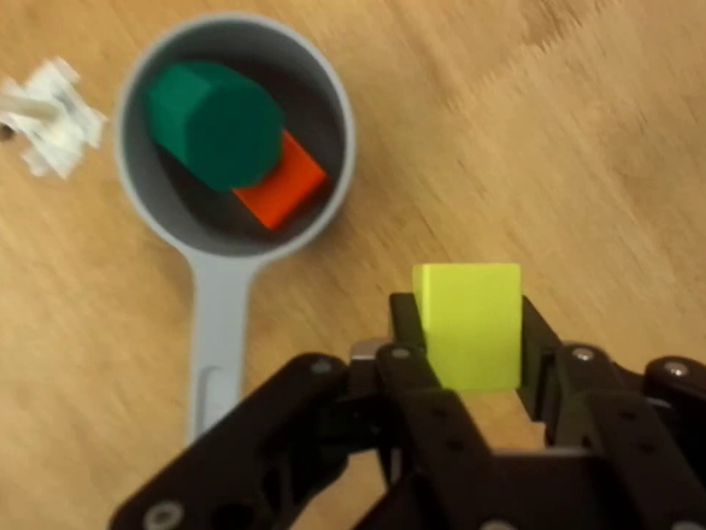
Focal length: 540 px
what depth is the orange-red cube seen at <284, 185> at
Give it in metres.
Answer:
0.216 metres
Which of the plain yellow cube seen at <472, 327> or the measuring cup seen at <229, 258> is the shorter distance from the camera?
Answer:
the plain yellow cube
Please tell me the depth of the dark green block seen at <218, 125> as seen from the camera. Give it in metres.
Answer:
0.183 metres
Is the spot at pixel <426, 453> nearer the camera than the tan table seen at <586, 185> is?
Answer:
yes
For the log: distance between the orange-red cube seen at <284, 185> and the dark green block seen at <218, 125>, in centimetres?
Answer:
4.0 centimetres
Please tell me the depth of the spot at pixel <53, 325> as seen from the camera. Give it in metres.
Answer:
0.263 metres
